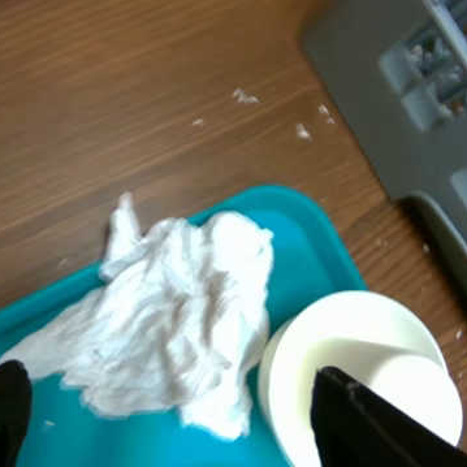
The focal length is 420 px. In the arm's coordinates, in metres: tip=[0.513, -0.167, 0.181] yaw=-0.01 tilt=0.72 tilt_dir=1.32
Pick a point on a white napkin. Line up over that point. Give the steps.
White napkin: at (155, 344)
Going straight down, the gripper lands at: (113, 355)
Offset right in the picture ≈ 0.026 m
Offset up in the picture ≈ 0.006 m
Picture right, in the arm's axes = (cos(yaw), sin(yaw)) = (cos(-0.01), sin(-0.01)) = (1.000, -0.010)
Picture up, in the arm's axes = (-sin(yaw), cos(yaw)) = (0.010, 1.000)
Move = offset right * picture right + offset up * picture up = 0.026 * (1.000, -0.010) + 0.006 * (0.010, 1.000) = (0.026, 0.006) m
Goal = tip + move = (0.513, -0.167) + (0.026, 0.006) = (0.539, -0.161) m
Distance to move = sqrt(0.026^2 + 0.006^2) = 0.027 m
Already lined up (within 0.02 m)? 0.027 >= 0.02, so no
